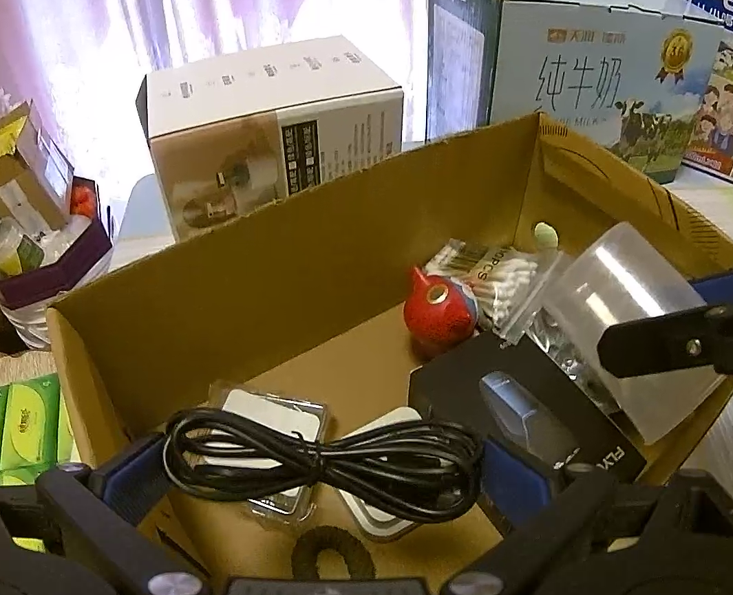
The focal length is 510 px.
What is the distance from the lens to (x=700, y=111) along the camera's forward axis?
1.517 ft

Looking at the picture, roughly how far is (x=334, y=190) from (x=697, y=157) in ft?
1.60

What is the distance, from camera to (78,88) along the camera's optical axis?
1101 millimetres

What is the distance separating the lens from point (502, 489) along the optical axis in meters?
0.12

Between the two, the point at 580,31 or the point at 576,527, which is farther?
the point at 580,31

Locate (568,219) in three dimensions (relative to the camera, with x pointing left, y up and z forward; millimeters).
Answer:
(-144, 56, 344)

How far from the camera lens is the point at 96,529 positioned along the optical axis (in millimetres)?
66

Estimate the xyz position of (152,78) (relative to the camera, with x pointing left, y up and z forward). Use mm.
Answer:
(169, 179, 362)

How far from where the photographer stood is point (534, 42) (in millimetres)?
326

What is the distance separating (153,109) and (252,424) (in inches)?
10.93

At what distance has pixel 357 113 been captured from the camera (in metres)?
0.34

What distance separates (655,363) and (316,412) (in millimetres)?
187

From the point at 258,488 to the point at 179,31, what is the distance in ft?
4.01

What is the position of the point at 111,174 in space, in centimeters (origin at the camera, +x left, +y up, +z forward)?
(70.3, 35.1, 128.0)

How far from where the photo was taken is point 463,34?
35.9 cm

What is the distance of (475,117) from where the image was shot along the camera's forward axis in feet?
1.27

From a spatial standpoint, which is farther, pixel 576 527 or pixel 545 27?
pixel 545 27

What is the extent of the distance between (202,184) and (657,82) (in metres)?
0.40

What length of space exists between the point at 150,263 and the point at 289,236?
0.07 meters

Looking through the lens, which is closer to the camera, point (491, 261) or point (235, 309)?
point (235, 309)

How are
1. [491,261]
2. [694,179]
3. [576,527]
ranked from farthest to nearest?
[694,179]
[491,261]
[576,527]

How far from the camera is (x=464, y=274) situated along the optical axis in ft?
1.02

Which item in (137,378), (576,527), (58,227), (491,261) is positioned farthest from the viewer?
(58,227)
